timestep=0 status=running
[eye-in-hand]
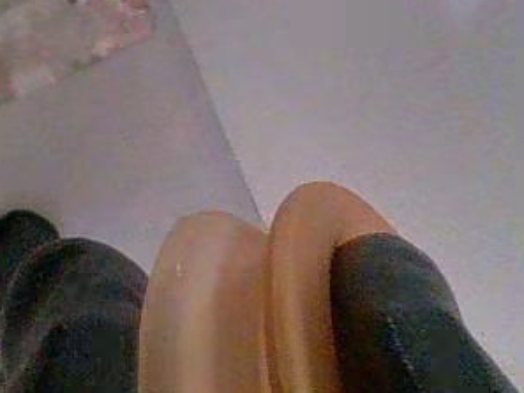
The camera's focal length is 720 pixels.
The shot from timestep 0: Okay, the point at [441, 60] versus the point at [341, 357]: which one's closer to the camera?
the point at [341, 357]
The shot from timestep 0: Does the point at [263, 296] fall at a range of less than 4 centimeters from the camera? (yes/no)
no
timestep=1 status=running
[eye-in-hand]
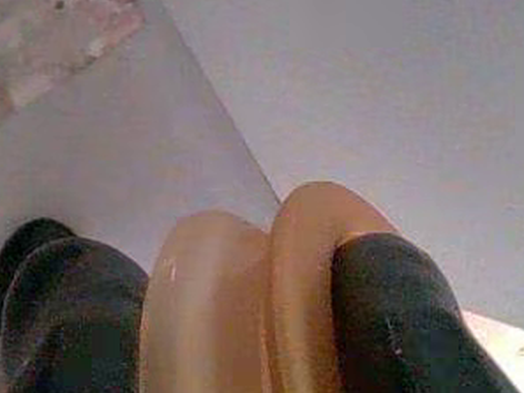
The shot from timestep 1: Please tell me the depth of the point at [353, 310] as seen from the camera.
7.2 centimeters
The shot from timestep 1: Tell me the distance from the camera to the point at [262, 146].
60.4 centimeters
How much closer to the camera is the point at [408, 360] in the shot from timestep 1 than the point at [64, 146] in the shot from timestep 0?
55.3 centimeters
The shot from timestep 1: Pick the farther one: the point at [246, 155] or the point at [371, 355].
the point at [246, 155]
